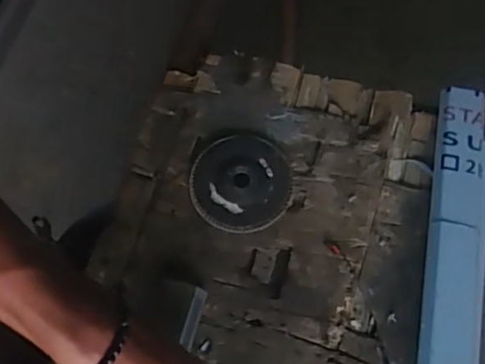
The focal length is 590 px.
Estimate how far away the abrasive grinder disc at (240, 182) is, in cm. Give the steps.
Edge pixels: (188, 182), (292, 182)
Physical size ≈ 9.7 cm
Size in the image = 292 − 188 = 104 px
Distance from the camera = focal length × physical size / size in the image = 590 × 9.7 / 104 = 55.0 cm
